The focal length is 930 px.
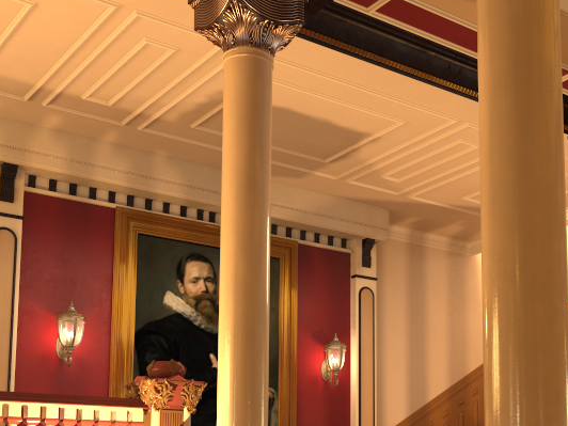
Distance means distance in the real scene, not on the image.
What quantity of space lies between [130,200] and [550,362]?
350 inches

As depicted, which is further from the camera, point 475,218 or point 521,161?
point 475,218

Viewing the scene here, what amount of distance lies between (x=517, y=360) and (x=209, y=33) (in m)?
4.52

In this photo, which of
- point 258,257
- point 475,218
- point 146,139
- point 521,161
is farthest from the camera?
point 475,218

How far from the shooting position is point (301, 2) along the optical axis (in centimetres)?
726

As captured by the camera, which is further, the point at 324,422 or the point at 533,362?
the point at 324,422

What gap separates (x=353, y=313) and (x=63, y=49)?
5.58m

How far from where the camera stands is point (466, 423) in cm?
1406

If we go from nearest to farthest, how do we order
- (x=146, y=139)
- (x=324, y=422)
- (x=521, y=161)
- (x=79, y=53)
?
1. (x=521, y=161)
2. (x=79, y=53)
3. (x=146, y=139)
4. (x=324, y=422)

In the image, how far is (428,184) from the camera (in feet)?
40.7

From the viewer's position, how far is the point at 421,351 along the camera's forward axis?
13.9 metres

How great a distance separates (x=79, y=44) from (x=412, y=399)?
721 centimetres

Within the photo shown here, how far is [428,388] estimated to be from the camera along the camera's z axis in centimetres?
1385

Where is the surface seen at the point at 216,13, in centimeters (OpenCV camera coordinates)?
(-47, -139, 714)

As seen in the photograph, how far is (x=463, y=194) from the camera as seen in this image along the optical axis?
1278 centimetres

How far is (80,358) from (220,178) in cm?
280

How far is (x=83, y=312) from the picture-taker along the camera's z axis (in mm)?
11103

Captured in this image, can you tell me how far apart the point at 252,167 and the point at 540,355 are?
3.69 meters

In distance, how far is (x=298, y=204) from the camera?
12.6m

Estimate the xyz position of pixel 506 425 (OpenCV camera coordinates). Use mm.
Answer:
(847, 796, 3390)

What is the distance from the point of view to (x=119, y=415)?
7.22 m

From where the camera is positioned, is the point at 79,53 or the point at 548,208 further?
the point at 79,53

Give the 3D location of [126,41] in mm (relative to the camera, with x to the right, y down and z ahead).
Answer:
(-1397, -1494, 9093)
